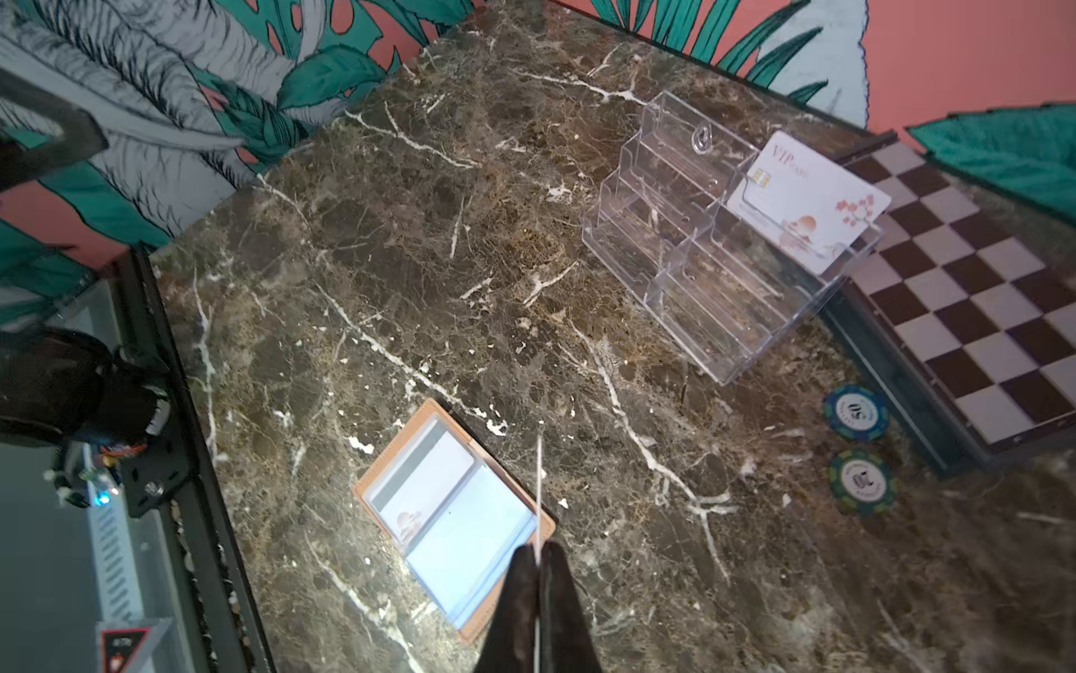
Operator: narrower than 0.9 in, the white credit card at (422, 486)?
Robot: no
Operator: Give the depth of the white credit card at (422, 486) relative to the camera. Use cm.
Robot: Roughly 32.9 cm.
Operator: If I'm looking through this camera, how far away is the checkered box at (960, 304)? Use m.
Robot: Somewhere near 0.267 m.
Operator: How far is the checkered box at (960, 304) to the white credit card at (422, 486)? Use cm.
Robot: About 42.9 cm, straight-line.
